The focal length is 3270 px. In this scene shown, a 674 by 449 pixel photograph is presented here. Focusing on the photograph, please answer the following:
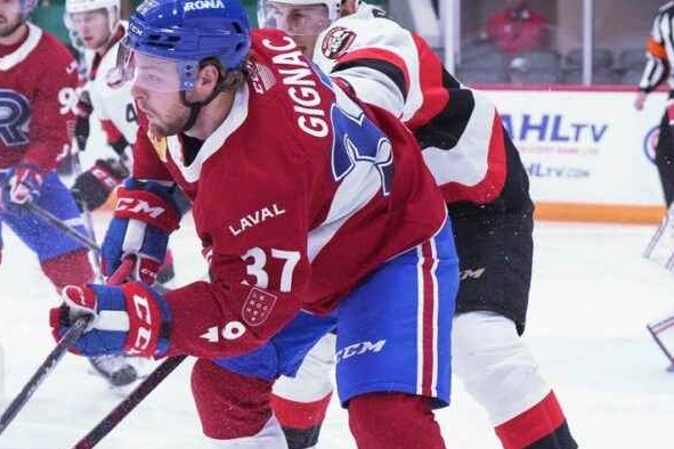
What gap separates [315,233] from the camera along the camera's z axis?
14.0 ft

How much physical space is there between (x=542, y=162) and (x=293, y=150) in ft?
35.2

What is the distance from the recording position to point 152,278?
4832 millimetres

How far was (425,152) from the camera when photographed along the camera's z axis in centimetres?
499

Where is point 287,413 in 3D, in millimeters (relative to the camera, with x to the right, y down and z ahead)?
(-82, 314, 5443)

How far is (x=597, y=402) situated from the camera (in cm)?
771

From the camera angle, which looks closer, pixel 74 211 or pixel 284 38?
pixel 284 38

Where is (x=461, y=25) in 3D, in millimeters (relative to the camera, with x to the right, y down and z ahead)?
(673, -1077, 17668)

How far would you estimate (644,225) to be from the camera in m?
14.4

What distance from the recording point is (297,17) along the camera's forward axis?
5.23 meters

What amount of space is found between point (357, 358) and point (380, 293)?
0.10m

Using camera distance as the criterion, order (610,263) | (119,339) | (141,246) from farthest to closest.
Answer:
(610,263) > (141,246) > (119,339)

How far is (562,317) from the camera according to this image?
10.0m

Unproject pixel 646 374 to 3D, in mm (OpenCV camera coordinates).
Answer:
(796, 386, 8410)

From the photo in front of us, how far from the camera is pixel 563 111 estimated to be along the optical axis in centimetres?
1452

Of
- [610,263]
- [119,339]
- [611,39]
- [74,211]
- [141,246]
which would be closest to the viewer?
[119,339]

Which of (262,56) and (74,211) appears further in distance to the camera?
(74,211)

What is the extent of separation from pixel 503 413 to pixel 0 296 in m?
5.93

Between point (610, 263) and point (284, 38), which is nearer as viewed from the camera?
point (284, 38)

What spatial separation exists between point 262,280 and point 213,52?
28 cm

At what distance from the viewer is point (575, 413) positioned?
7.48m

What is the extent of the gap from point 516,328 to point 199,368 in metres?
0.64

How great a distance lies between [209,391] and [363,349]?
38 cm
